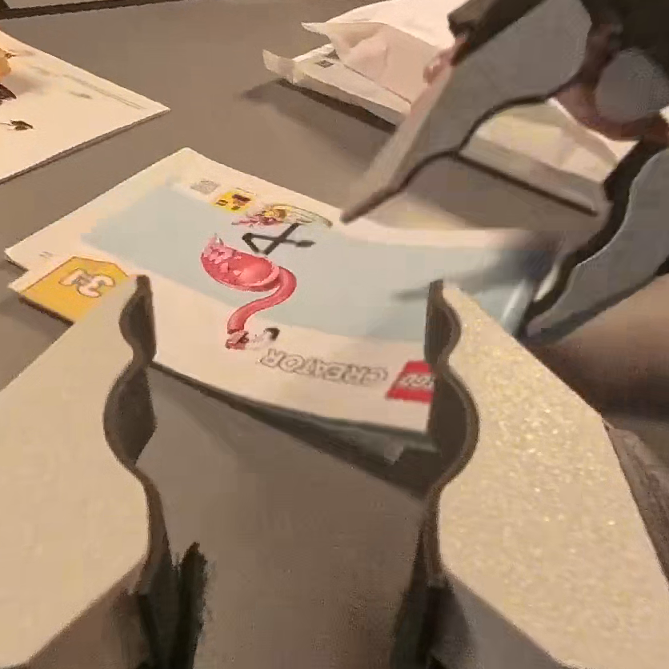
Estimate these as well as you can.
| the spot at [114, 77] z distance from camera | 43 centimeters |
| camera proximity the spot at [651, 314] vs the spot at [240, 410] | The spot at [240, 410] |
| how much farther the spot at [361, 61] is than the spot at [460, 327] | 29 centimeters |
